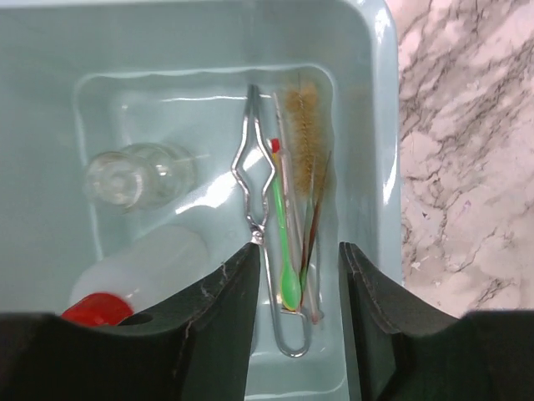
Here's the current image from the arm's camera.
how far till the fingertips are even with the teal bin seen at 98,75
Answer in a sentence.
It's 14.4 centimeters.
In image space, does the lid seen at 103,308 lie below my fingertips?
Yes.
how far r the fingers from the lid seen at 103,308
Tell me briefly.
roughly 11.5 centimeters
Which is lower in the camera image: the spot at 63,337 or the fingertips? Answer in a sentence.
The spot at 63,337 is lower in the camera image.
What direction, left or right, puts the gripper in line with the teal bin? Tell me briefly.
Going by the photo, left.
